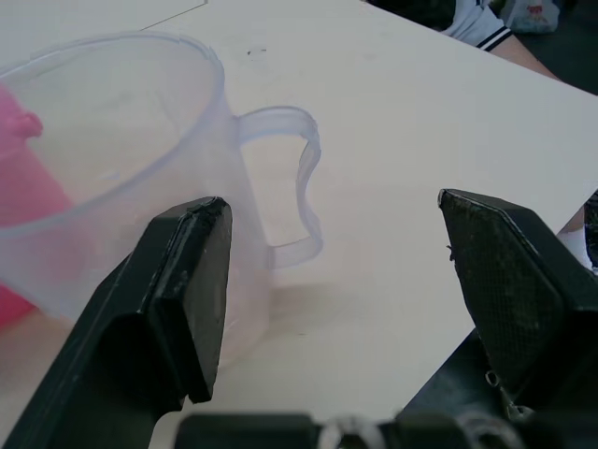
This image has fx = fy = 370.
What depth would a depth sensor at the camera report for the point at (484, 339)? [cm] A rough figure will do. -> 8 cm
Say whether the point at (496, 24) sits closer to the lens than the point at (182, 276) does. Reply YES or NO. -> NO
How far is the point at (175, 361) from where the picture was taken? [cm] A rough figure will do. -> 6 cm
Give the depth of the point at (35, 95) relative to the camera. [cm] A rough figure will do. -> 12 cm
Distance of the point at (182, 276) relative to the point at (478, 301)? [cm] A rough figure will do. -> 6 cm
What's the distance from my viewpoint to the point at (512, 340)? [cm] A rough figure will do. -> 7 cm
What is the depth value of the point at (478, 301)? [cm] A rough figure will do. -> 8 cm
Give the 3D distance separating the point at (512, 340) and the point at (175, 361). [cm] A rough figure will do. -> 6 cm
